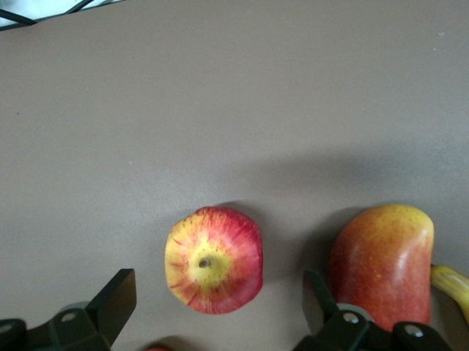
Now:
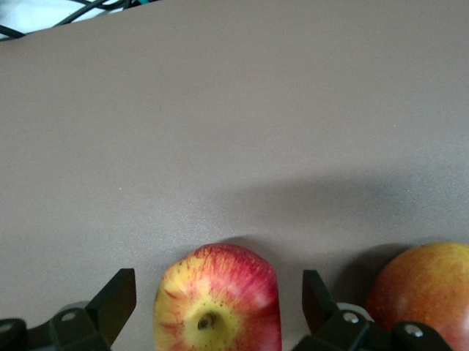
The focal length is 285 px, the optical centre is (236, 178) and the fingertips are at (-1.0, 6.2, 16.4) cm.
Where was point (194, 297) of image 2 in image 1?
[196, 244]
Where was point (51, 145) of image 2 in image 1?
[67, 124]
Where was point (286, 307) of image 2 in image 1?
[269, 256]
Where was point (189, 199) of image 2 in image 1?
[189, 170]
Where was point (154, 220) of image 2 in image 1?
[160, 188]
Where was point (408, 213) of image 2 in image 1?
[370, 182]
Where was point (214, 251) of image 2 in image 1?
[211, 210]
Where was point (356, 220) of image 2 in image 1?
[328, 188]
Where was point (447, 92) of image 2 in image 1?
[408, 80]
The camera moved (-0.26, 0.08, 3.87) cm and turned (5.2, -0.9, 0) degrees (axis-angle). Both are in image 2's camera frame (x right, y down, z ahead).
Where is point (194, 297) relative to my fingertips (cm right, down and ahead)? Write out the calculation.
In image 1: (196, 244)
Lens distortion: small
With the camera's turn undone = (196, 244) rotated by (-5.2, 0.9, 0) degrees = (200, 272)
Shift in y = 272 − 297 = -25 px
Pixels from centre = 272 − 178 = 94 px
Depth = (focal length × move down − pixels from centre × move ahead) / shift = (285 × 0.08 − 94 × 3.87) / (-25) = (22.8 − 363.78) / (-25) = -340.98 / (-25) = 13.6 cm
Right of the camera = (x − centre x) × depth / focal length = (194 − 236) × 13.6 / 285 = -2.0 cm
Down from the camera = (y − centre y) × depth / focal length = (297 − 178) × 13.6 / 285 = 5.7 cm
Offset = (right, down, depth) − fingertips = (-2.0, 5.7, 13.6) − (-1.0, 6.2, 16.4) = (-1.0, -0.5, -2.8) cm
Is that point where the fingertips would close? maybe
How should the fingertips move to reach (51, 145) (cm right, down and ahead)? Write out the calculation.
In image 1: (67, 124)
Lens distortion: small
With the camera's turn undone = (67, 124) rotated by (-5.2, 0.9, 0) degrees = (75, 151)
Shift in x = 75 − 51 = 24 px
Pixels from centre = 75 − 236 = -161 px
Depth = (focal length × move right − pixels from centre × move ahead) / shift = (285 × (-0.26) − (-161) × 3.87) / 24 = (-74.1 − (-623.07)) / 24 = 548.97 / 24 = 22.9 cm
Right of the camera ≈ -15.1 cm
Down from the camera ≈ -2.7 cm
Offset = (right, down, depth) − fingertips = (-15.1, -2.7, 22.9) − (-1.0, 6.2, 16.4) = (-14.1, -8.9, 6.5) cm
Is that point where the fingertips would close? no
